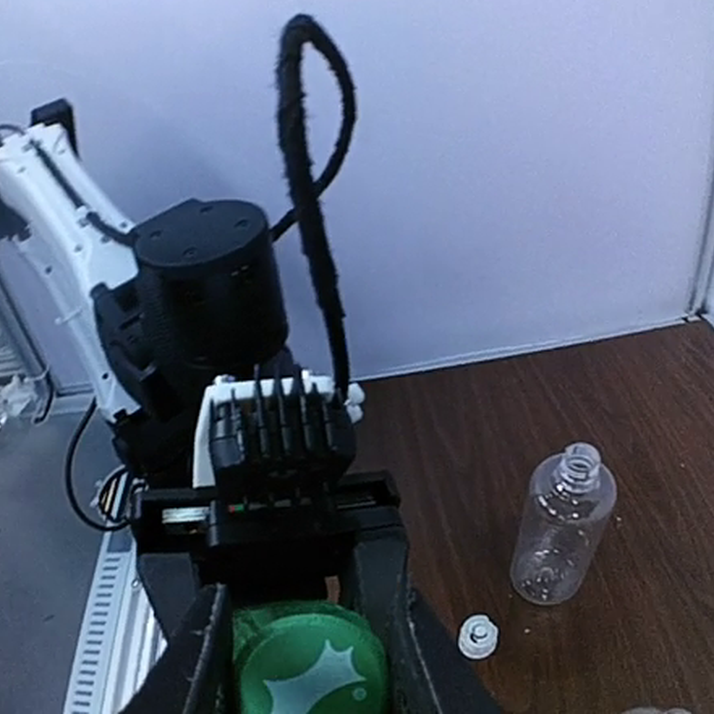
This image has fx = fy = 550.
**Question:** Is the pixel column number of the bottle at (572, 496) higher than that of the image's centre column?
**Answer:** yes

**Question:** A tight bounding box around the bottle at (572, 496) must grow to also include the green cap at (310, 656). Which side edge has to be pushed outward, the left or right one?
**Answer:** left

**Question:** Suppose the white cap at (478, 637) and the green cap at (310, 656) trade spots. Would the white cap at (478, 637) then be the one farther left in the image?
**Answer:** yes

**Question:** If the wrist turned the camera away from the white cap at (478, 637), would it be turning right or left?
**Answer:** left

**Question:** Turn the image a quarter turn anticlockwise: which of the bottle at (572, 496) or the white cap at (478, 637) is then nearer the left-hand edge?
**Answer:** the bottle

